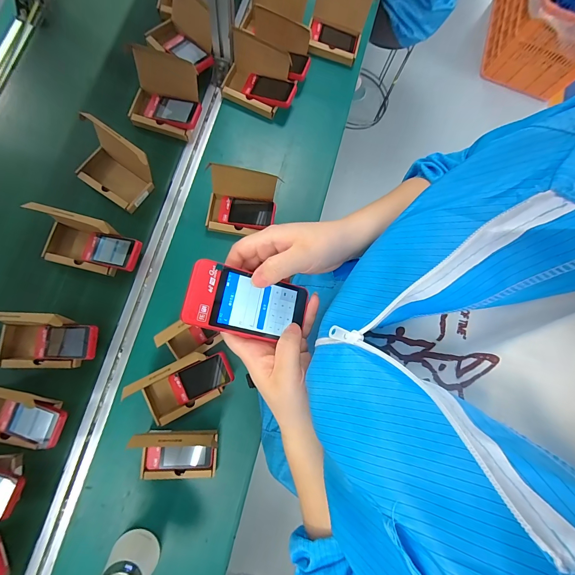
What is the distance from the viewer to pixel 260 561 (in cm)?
130.1

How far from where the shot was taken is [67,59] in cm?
81.4

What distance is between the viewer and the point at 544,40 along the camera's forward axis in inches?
60.46

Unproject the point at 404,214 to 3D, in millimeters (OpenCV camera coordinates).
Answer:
(106, -66, 277)

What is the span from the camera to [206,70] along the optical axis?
2.551 feet

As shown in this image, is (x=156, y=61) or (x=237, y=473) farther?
(x=156, y=61)

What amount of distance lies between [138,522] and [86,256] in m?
0.530

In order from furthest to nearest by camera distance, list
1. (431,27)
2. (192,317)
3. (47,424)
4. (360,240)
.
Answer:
(431,27) → (47,424) → (360,240) → (192,317)

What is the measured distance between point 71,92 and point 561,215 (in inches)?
42.07

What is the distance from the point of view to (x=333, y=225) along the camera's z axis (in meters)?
0.316

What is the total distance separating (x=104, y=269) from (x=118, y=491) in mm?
434

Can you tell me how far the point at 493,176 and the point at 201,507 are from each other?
0.703 meters

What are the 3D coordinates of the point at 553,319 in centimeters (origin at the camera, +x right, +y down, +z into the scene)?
(16.1, 2.0, 18.6)

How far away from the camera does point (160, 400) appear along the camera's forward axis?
600mm

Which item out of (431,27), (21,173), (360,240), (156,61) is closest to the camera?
(360,240)

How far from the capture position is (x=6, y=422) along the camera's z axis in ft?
1.912

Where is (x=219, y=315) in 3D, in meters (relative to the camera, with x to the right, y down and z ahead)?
(-0.063, 0.026, 0.285)

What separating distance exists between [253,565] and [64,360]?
1272 mm

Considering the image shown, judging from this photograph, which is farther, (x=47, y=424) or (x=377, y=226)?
(x=47, y=424)

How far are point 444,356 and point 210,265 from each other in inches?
8.37

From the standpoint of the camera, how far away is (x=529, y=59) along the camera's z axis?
164.4 centimetres

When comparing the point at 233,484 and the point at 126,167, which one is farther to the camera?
the point at 126,167

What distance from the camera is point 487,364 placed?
0.196 meters
